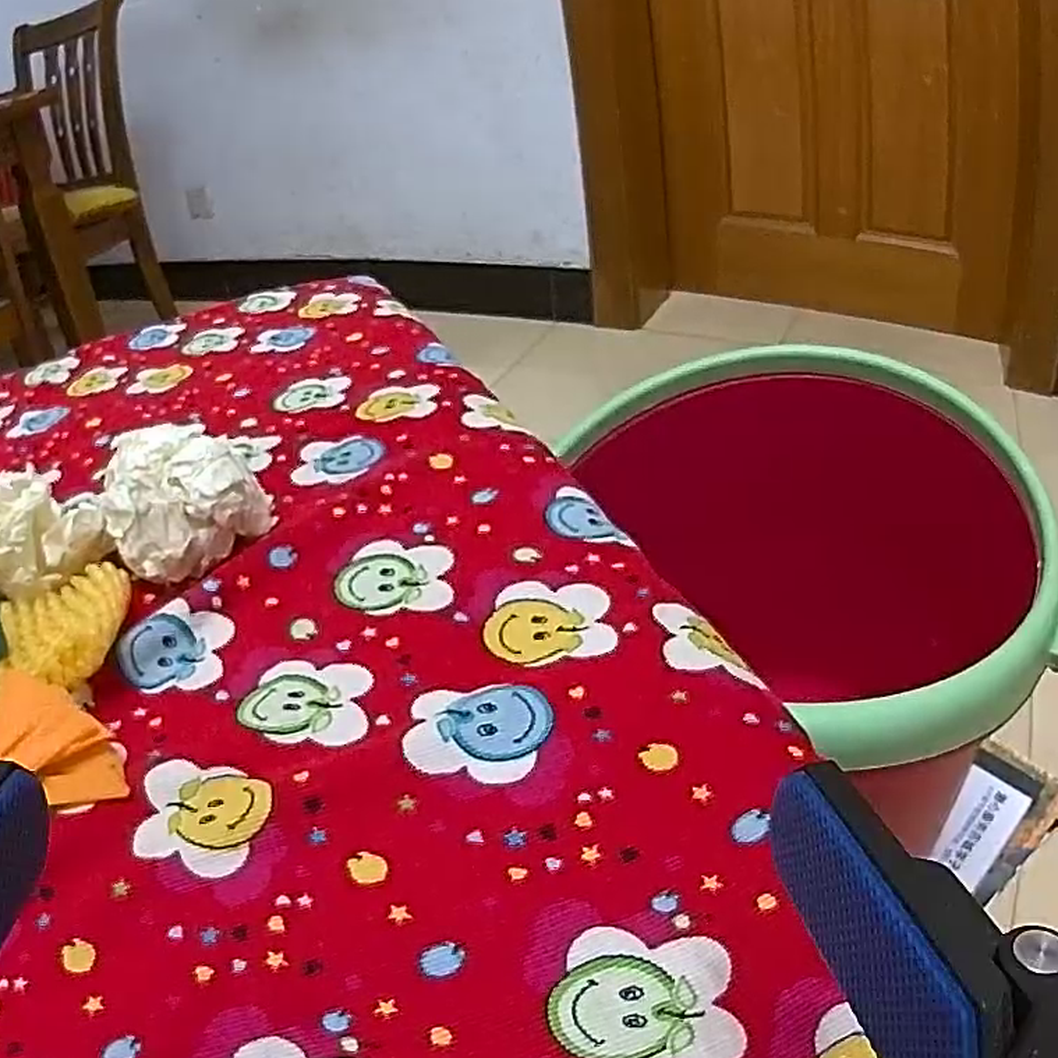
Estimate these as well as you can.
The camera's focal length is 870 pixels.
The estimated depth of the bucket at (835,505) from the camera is 42.8 cm.
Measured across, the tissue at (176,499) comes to 5.2 cm.
